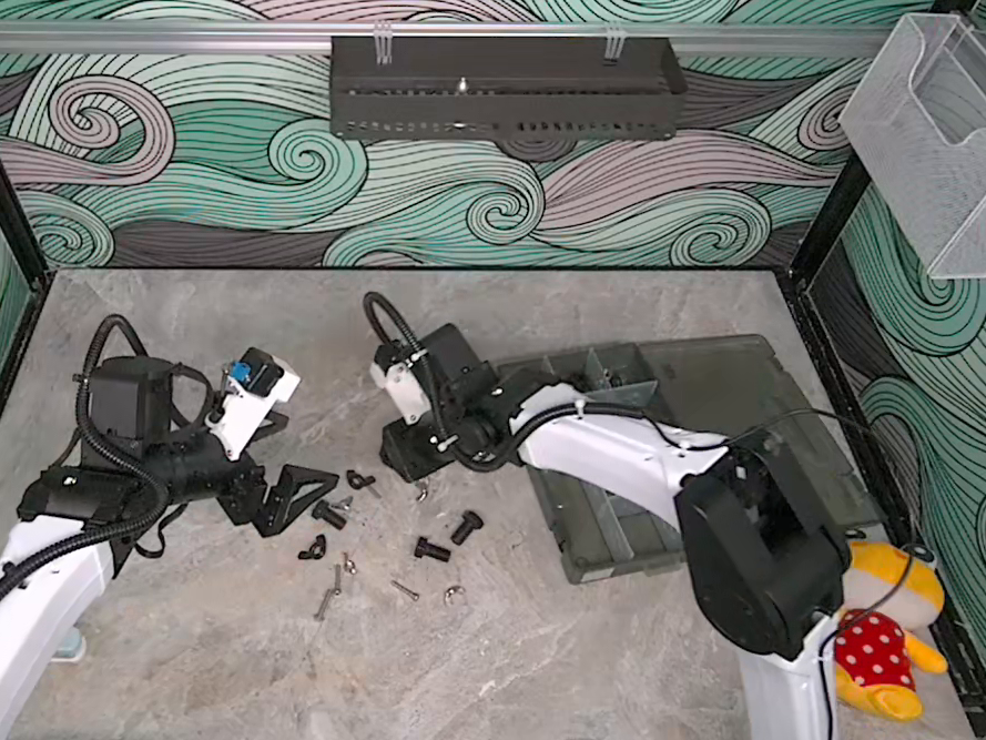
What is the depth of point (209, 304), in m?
1.198
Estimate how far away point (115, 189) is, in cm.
116.1
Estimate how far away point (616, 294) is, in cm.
121.4
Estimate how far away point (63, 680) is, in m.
0.849
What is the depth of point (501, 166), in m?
1.154
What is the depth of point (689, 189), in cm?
117.4
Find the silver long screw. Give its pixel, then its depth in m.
(338, 569), 0.929 m
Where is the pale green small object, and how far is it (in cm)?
(69, 650), 84.1 cm
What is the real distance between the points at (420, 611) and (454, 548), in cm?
8.5
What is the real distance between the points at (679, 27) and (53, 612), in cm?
91.6
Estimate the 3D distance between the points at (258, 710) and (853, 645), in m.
0.611
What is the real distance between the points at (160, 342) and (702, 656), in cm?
79.7
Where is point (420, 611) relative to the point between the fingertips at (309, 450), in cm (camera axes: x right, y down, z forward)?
11.3, 19.5, 11.1
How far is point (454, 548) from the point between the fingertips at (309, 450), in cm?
25.8
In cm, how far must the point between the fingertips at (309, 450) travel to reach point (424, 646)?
26.6
